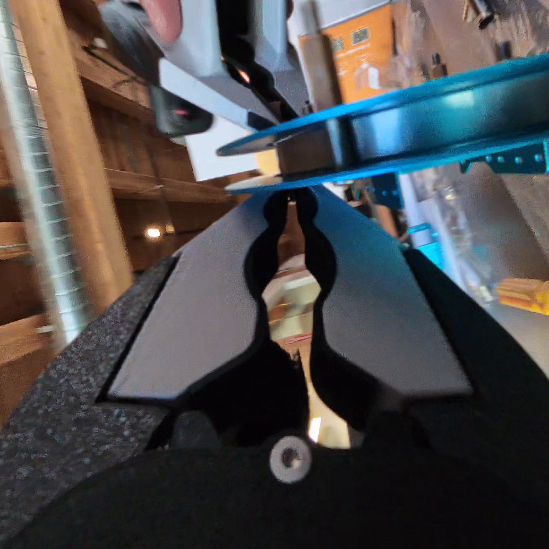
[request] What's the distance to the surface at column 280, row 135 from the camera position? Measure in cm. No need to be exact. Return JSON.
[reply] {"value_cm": 10}
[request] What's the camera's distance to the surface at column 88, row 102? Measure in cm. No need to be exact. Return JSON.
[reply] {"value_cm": 434}
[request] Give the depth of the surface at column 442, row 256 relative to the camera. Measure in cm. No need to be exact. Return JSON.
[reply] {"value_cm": 43}
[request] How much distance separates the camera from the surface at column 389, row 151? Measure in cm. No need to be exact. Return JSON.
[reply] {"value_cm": 8}
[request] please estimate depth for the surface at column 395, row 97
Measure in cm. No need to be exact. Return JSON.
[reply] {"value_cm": 7}
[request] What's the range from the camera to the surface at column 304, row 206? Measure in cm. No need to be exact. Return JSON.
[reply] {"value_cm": 12}
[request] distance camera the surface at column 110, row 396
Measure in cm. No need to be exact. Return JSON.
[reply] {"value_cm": 7}
